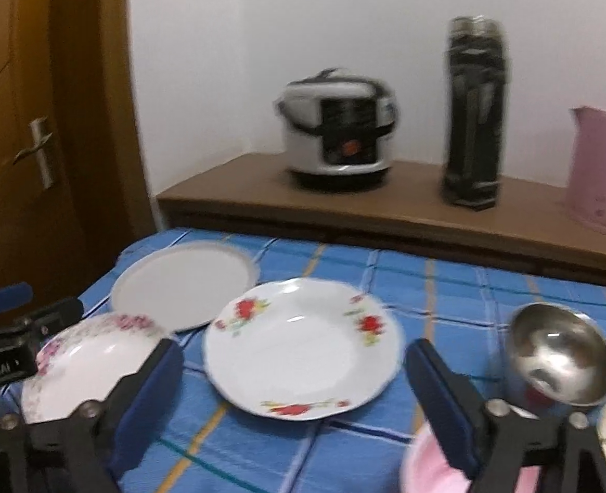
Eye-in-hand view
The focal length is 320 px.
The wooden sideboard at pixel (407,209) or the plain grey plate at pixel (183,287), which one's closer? The plain grey plate
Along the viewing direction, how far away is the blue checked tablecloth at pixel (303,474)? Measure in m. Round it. Approx. 0.18 m
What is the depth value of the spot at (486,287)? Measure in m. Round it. Approx. 0.37 m
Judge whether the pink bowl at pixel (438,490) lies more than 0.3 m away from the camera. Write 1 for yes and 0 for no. 0
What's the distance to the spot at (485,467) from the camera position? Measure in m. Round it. Approx. 0.05 m
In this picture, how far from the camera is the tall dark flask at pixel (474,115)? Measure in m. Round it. Approx. 0.41 m
